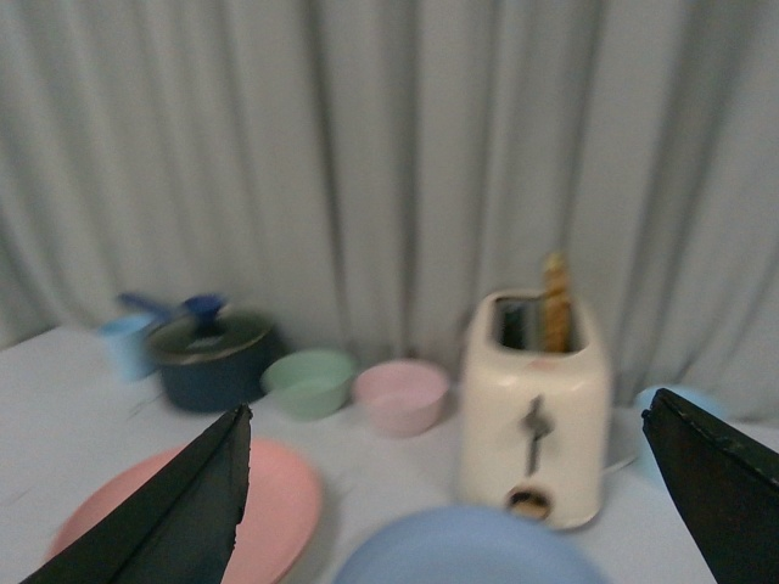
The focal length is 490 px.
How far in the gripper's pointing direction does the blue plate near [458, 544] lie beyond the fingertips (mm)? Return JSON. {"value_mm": 186}
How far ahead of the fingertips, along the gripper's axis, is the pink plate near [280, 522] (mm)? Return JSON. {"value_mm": 221}
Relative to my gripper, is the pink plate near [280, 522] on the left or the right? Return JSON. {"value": "left"}
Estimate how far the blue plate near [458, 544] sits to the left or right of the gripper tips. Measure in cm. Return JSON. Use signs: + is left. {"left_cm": -5.2}
